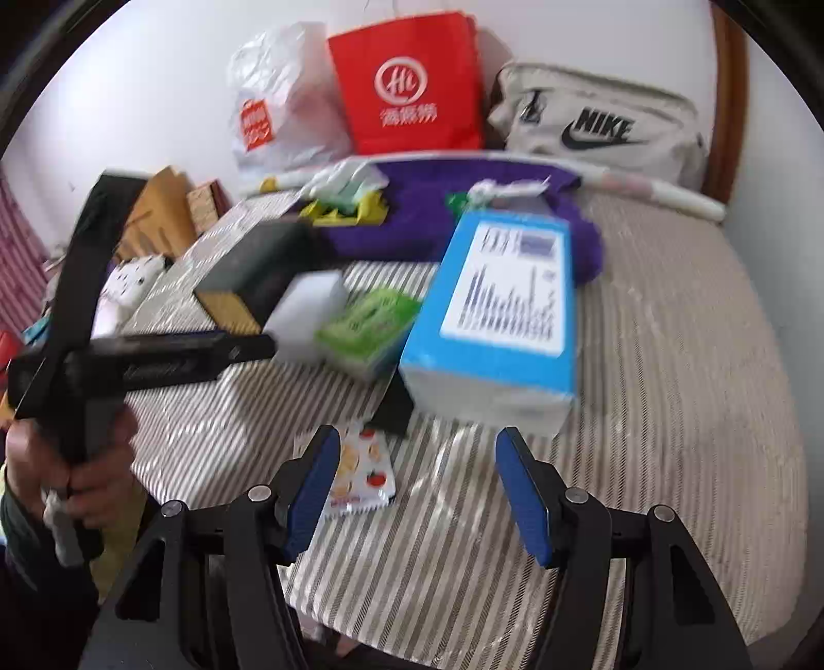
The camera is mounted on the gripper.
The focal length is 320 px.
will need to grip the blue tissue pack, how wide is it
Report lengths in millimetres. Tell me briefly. Close to 86 mm.
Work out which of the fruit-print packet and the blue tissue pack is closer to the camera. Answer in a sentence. I'd say the blue tissue pack.
